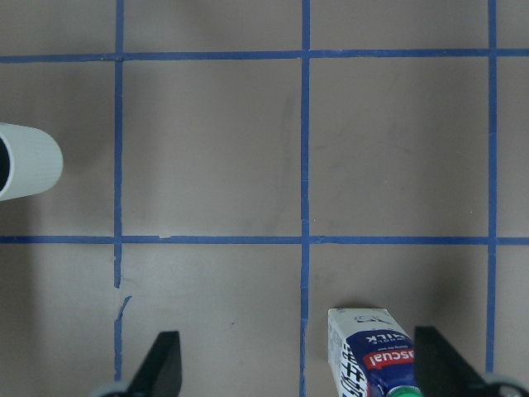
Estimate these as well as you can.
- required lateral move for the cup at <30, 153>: left
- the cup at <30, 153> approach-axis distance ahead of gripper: 25.3 centimetres
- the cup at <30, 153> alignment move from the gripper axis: left: 26.3 centimetres, up: 8.3 centimetres
